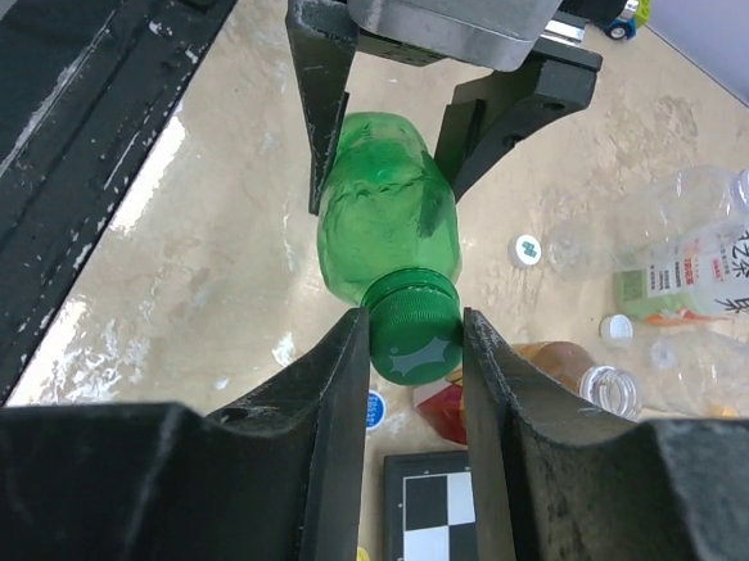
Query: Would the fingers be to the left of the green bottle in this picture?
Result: Nope.
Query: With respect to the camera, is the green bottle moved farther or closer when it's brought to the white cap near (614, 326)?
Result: Farther.
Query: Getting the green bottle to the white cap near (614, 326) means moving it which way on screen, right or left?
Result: Right.
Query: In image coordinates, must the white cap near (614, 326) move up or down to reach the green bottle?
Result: Up.
